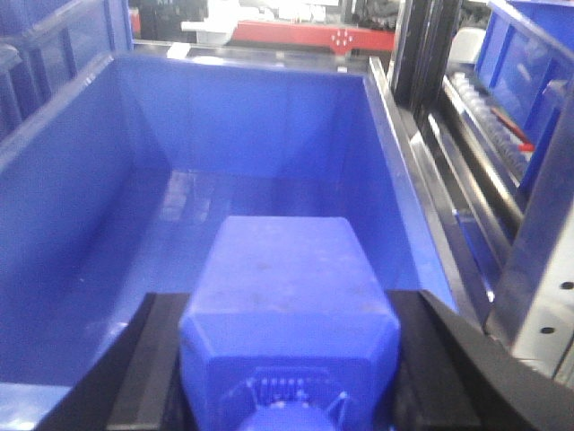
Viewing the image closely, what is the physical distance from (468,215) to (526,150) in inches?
9.00

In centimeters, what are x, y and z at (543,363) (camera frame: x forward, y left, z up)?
(39.8, -22.8, -14.5)

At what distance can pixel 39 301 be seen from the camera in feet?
1.397

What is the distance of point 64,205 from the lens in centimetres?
46.4

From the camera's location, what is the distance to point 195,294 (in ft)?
0.277

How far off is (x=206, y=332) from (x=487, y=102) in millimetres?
1058

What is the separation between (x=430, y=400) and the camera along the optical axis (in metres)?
0.073

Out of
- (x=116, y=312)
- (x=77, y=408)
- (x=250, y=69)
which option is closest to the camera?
(x=77, y=408)

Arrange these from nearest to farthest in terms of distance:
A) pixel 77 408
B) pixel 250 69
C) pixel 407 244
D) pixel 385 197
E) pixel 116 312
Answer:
pixel 77 408 → pixel 407 244 → pixel 385 197 → pixel 116 312 → pixel 250 69

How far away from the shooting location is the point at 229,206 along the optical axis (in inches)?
24.18

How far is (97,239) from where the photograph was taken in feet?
1.763

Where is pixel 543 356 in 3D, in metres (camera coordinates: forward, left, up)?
(0.395, -0.226, -0.138)

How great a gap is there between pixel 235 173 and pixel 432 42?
52.9cm

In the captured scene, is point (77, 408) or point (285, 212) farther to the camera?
point (285, 212)

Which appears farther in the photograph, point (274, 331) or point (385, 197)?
point (385, 197)

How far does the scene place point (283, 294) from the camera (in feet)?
0.277

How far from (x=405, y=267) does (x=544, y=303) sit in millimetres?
134

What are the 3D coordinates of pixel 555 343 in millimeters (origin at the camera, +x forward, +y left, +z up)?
(386, -232, -124)

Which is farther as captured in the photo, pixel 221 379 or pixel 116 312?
pixel 116 312

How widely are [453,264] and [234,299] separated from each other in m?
0.520

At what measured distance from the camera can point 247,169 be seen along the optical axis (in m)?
0.676

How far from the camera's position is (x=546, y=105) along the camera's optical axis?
778 mm

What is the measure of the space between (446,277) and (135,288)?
12.98 inches
